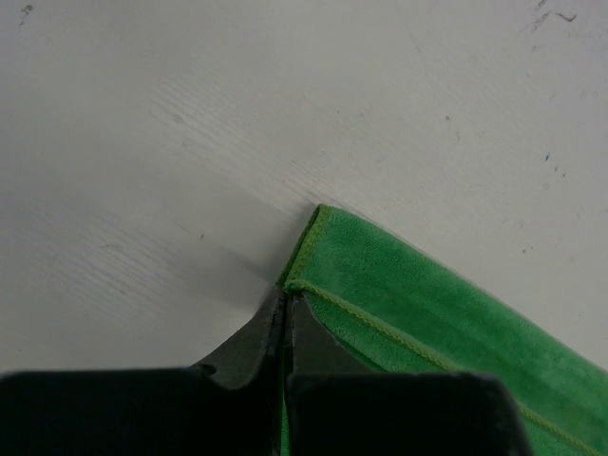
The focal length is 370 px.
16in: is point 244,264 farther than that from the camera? No.
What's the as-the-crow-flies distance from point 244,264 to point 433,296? 4.4in.
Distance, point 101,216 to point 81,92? 2.4in.
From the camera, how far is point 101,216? 7.1in.
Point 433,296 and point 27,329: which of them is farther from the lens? Point 433,296.
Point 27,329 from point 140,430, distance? 7.7in.
